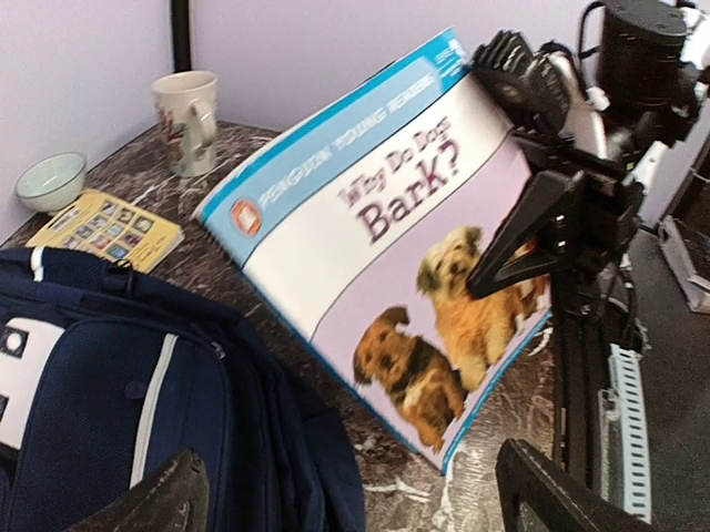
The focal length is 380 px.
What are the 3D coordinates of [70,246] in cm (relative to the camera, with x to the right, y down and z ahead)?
(-33.8, -2.6, 38.4)

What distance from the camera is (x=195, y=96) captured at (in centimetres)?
42.8

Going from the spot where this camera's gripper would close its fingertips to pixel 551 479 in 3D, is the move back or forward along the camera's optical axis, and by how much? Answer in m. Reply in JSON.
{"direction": "back", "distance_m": 0.025}

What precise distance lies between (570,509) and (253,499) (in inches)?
7.97

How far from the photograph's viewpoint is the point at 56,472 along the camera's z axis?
0.175 meters

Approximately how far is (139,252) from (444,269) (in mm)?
355

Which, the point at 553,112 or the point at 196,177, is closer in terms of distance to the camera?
the point at 553,112

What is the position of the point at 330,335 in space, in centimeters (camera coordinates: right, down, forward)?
(-0.6, 2.6, 14.5)

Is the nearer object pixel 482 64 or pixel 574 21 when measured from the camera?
pixel 482 64

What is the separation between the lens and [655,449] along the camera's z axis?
0.906 ft

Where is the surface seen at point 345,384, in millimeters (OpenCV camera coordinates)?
(0, 49, 157)

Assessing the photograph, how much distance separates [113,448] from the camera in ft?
0.643

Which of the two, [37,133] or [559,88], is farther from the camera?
[37,133]

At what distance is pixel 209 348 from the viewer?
0.255 metres

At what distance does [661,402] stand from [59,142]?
0.904 meters

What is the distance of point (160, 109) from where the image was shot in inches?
17.28

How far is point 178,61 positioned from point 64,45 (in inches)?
11.22

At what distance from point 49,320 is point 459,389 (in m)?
0.324

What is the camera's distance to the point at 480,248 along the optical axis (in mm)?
190

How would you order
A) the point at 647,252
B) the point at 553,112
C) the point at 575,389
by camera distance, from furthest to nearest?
1. the point at 647,252
2. the point at 575,389
3. the point at 553,112

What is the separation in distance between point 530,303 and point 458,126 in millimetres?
142

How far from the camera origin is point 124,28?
494 mm

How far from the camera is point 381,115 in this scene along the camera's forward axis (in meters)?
0.142

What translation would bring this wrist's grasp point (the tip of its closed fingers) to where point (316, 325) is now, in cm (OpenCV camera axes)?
(-1.3, -3.3, 4.7)

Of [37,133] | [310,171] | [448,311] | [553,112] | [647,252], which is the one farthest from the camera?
[647,252]

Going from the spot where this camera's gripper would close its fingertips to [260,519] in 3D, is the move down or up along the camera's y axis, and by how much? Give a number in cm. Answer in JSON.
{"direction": "down", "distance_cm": 10.0}

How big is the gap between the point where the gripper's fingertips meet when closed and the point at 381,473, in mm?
207
